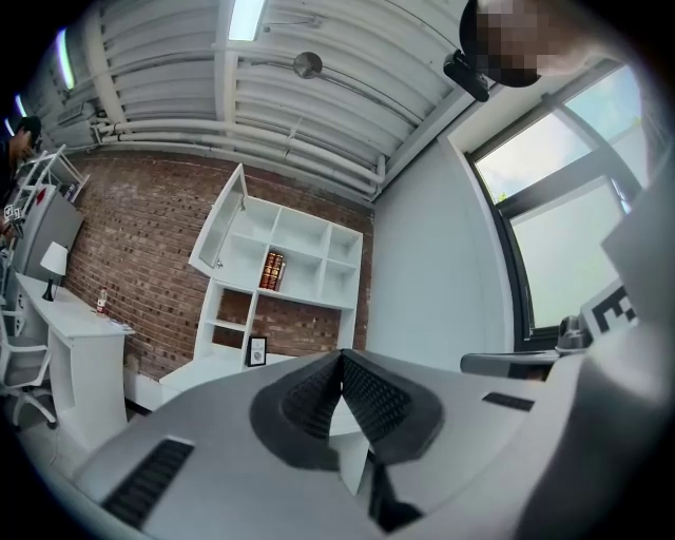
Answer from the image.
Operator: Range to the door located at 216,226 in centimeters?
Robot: The camera's distance to the door located at 216,226 comes out to 72.6 centimetres.
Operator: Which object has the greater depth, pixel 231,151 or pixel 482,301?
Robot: Comparing how far pixel 231,151 and pixel 482,301 are from the camera, the farther is pixel 231,151.
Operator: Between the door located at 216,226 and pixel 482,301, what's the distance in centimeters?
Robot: A straight line from the door located at 216,226 to pixel 482,301 would be 144.4 centimetres long.
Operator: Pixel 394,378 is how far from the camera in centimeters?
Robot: Pixel 394,378 sits 6.7 centimetres from the camera.
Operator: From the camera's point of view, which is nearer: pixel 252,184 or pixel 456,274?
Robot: Of pixel 252,184 and pixel 456,274, nearest the camera position is pixel 456,274.
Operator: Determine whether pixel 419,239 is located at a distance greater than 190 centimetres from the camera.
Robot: No.
